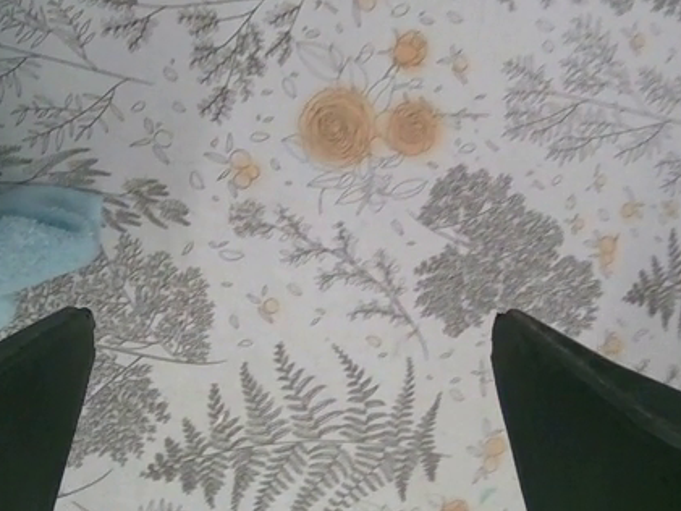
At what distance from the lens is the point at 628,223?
413 mm

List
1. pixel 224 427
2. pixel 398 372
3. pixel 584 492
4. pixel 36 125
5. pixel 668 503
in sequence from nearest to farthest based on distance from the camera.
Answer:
pixel 668 503
pixel 584 492
pixel 36 125
pixel 224 427
pixel 398 372

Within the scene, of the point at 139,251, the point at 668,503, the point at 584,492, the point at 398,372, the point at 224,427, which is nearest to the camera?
the point at 668,503

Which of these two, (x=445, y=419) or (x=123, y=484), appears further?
(x=445, y=419)

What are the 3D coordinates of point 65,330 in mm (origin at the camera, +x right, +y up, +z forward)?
(-52, -14, 130)

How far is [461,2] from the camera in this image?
1.174 feet

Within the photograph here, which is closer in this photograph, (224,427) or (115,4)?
(115,4)

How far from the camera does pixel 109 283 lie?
309 mm

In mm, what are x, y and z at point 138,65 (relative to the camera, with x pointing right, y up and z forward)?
(-90, 85, 303)

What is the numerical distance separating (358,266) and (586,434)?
25.1 centimetres

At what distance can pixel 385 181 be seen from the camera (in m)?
0.353

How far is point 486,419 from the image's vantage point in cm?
39.2

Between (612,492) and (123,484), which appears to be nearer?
(612,492)

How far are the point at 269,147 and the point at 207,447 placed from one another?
0.147 metres

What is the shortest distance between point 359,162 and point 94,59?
0.134 meters

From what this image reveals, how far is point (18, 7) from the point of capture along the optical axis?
0.926ft

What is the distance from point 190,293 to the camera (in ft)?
1.061

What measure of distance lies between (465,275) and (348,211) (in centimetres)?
7.6

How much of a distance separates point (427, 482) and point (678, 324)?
18.6 cm

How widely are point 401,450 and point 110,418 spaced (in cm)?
15.2

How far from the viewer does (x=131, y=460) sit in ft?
1.057

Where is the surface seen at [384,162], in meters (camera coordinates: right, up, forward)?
(0.021, 0.047, 0.352)

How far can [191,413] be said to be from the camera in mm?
330
